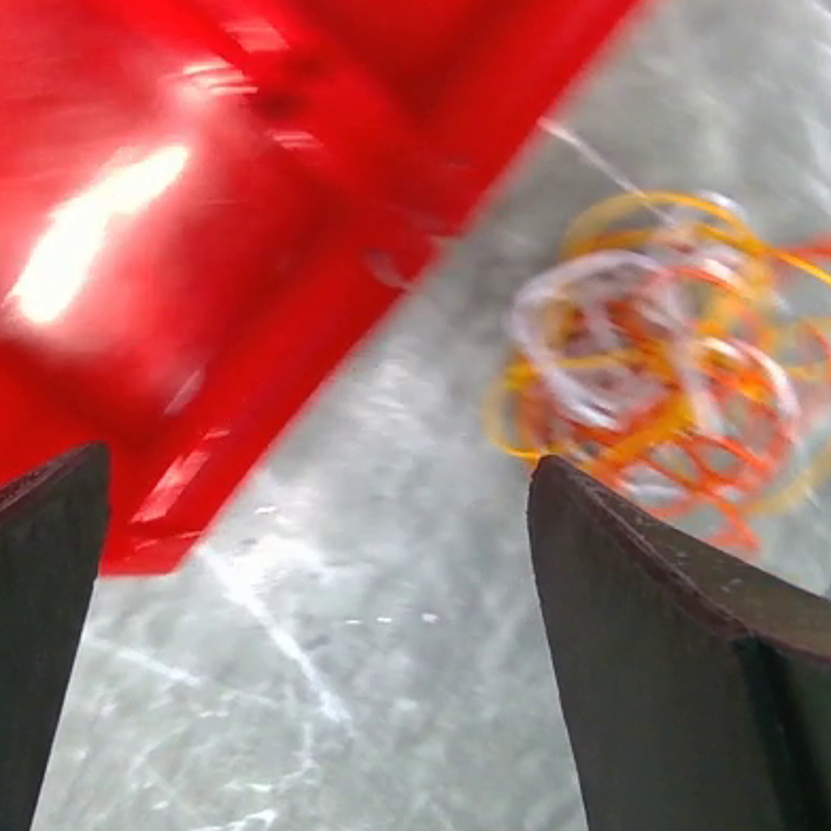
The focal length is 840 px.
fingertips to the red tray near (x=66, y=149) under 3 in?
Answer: nope
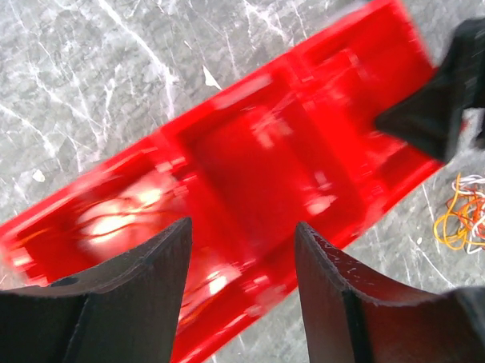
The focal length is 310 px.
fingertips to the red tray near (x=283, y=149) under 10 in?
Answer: yep
